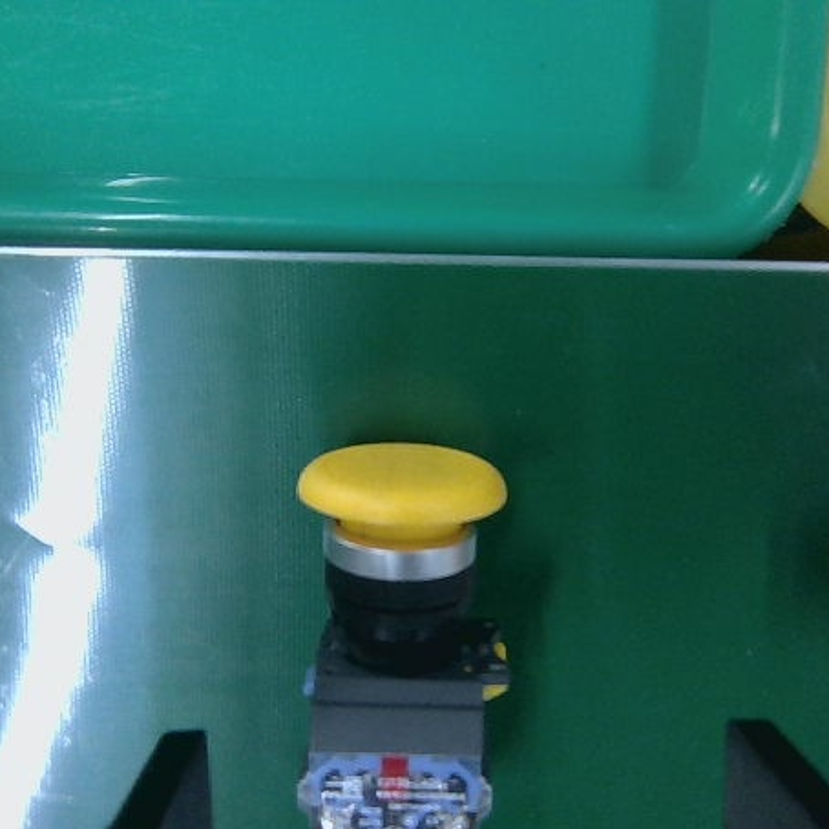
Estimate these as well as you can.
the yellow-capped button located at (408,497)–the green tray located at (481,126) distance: 11.7 cm
